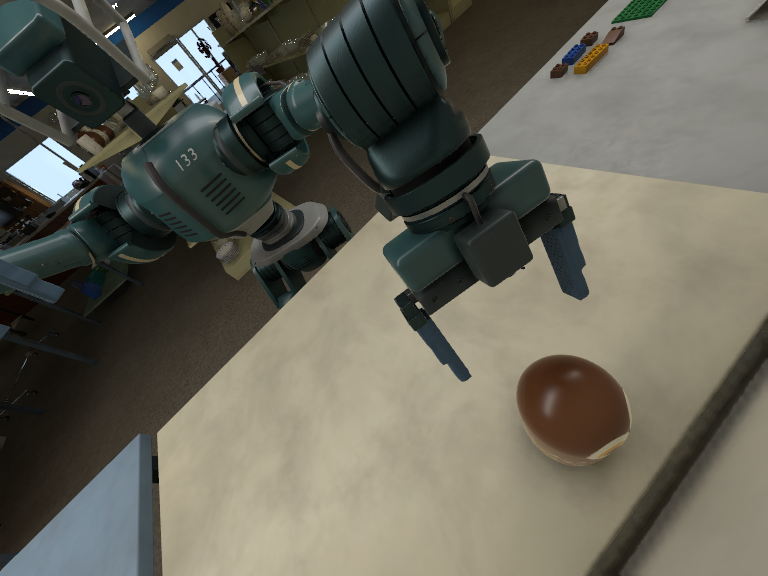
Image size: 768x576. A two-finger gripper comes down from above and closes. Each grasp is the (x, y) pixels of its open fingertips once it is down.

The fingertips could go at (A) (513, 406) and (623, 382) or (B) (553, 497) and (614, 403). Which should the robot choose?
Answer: A

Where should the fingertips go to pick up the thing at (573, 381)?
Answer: [[512, 401], [636, 407]]

